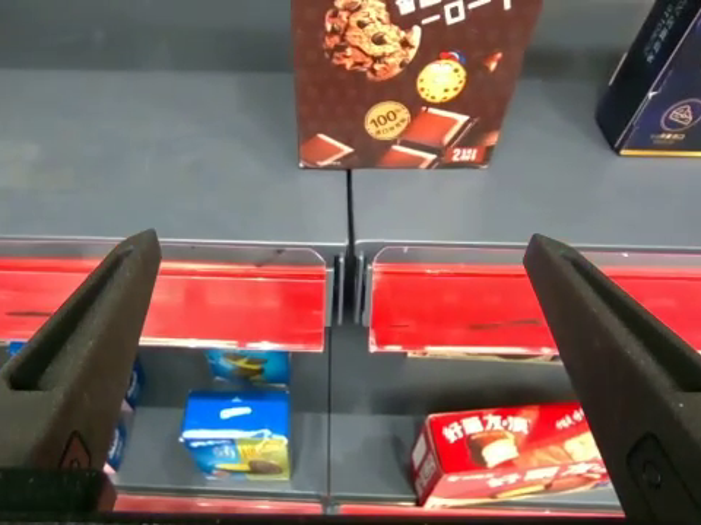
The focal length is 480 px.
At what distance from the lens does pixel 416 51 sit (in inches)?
7.68

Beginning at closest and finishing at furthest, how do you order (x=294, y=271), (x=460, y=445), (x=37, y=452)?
(x=37, y=452)
(x=294, y=271)
(x=460, y=445)

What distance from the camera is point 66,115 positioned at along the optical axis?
0.254 m

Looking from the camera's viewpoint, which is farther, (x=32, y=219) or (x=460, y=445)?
(x=460, y=445)

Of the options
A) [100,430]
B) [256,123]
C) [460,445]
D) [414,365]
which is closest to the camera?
[100,430]

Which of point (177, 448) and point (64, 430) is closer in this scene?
point (64, 430)

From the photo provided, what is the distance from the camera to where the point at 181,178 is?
22.8 centimetres

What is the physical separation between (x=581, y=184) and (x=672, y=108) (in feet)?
0.168

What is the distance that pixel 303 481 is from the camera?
1.811 ft

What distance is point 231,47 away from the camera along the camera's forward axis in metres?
0.302

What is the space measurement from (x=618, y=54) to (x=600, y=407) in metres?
0.288

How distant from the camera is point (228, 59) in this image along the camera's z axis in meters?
0.293

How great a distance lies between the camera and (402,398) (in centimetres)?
61.8

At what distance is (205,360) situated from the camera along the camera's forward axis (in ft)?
2.040

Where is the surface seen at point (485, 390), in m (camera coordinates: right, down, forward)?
(0.173, 0.165, 0.629)

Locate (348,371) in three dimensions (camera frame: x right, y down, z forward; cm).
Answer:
(-0.4, 14.4, 63.3)

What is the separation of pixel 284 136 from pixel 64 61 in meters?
0.160

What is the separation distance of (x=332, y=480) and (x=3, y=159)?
0.475 meters

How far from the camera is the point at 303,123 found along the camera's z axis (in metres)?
0.215

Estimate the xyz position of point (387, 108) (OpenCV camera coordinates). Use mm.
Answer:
(16, -68, 213)

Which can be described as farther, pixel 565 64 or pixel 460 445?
pixel 460 445

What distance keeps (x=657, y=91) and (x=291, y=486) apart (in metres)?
0.509

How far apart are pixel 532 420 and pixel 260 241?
398 millimetres
